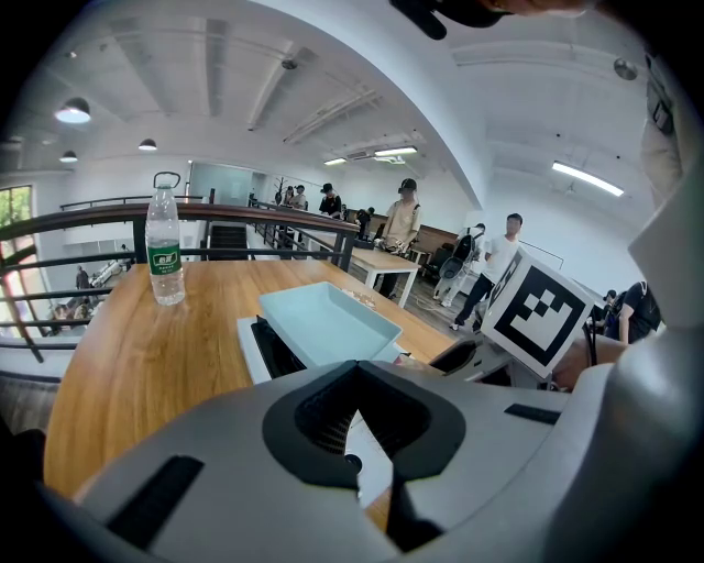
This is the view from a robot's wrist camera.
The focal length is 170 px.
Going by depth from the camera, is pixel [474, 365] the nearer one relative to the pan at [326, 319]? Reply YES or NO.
YES

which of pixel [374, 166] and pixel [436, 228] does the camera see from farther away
pixel [374, 166]

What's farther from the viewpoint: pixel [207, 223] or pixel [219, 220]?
pixel [207, 223]

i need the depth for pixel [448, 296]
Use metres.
around 2.83 m

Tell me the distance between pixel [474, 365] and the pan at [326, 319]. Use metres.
around 0.25 m

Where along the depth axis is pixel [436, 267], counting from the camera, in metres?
around 3.98 m

